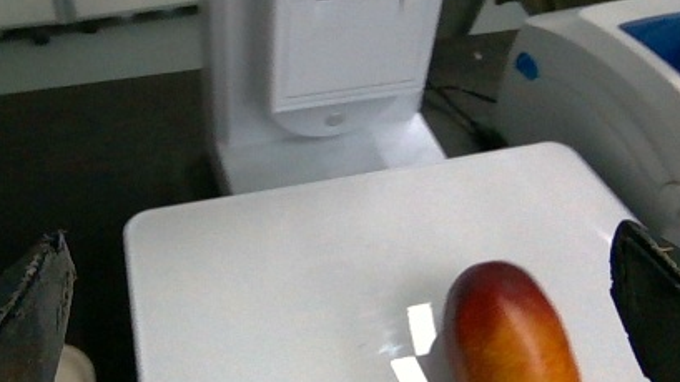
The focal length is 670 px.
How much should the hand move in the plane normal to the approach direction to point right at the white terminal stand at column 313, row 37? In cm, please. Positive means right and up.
1.7, -13.4
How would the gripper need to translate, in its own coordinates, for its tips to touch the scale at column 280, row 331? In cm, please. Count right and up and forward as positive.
-0.7, -25.4, 19.5
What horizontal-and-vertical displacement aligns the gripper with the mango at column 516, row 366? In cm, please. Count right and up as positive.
10.7, -20.8
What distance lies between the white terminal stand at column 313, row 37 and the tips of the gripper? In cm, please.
37.5
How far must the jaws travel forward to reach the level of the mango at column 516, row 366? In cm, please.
13.5
